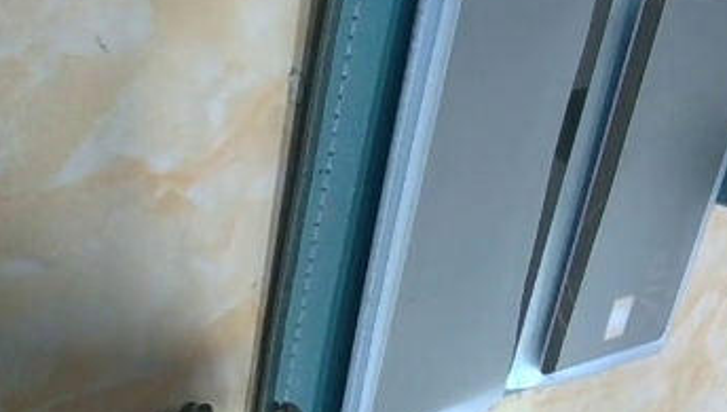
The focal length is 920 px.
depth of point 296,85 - 0.142 meters.
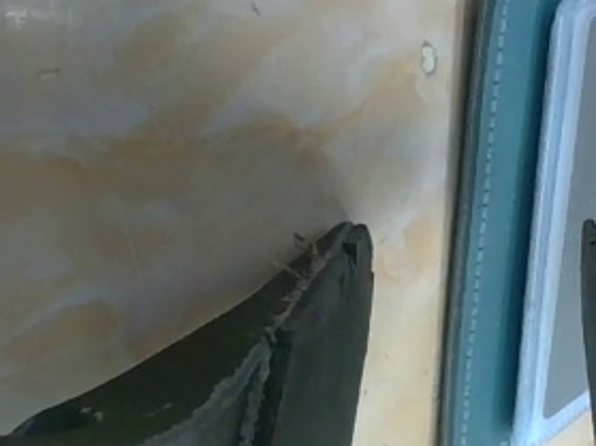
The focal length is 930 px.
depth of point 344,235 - 0.137 meters.
